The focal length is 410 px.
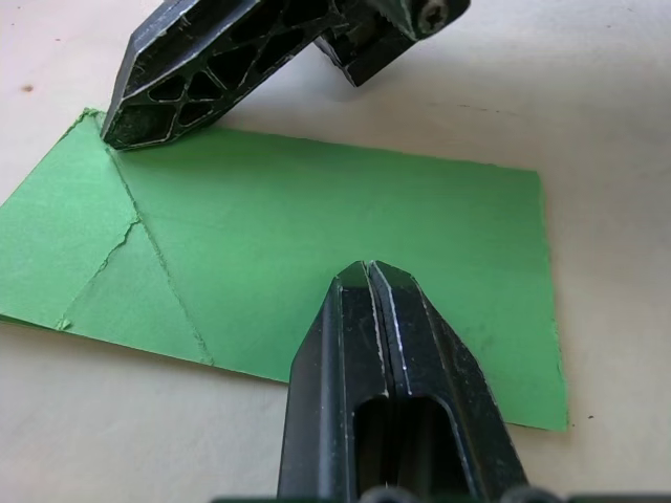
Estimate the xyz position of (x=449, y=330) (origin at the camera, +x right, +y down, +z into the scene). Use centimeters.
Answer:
(2.0, 1.4, 7.1)

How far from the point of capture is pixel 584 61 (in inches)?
5.79

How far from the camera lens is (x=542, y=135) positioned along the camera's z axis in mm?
126

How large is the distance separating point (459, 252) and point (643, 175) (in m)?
0.064

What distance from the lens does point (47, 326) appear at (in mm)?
93

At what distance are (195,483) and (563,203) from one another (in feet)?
0.367

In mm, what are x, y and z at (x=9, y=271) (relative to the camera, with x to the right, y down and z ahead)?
(-79, 5, 99)

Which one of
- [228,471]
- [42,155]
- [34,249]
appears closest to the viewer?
[228,471]

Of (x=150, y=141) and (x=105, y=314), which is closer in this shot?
(x=105, y=314)

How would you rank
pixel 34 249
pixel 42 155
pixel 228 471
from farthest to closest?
pixel 42 155 > pixel 34 249 > pixel 228 471

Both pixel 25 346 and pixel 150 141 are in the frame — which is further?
pixel 150 141

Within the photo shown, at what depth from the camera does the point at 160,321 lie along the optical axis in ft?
0.304

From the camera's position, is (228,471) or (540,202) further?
(540,202)

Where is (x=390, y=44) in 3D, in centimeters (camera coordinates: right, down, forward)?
(1.6, -5.9, 11.7)

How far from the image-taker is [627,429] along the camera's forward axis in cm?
8.3

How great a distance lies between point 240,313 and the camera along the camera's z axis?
93 mm

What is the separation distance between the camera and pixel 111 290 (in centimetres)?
9.6

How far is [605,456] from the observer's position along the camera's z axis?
8.0cm

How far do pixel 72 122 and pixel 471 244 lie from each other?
0.130 meters

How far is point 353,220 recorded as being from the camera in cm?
10.8

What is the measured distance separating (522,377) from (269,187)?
7.9cm

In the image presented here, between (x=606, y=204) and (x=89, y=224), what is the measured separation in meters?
0.138

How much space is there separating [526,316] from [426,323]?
0.037 m
